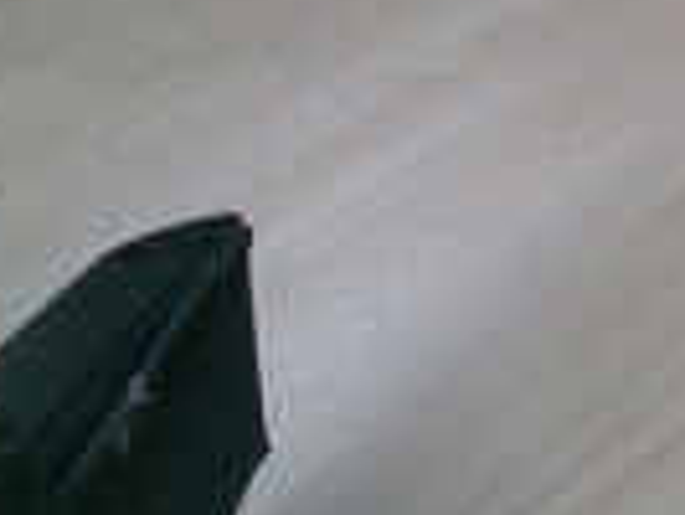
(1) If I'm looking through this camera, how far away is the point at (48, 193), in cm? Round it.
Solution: 16 cm
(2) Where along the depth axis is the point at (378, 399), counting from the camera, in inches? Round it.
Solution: 6 in
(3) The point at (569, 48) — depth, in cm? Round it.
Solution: 18 cm
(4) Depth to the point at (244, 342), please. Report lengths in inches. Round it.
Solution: 4 in
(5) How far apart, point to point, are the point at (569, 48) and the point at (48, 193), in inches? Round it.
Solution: 3 in
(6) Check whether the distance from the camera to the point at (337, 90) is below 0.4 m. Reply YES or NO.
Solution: YES
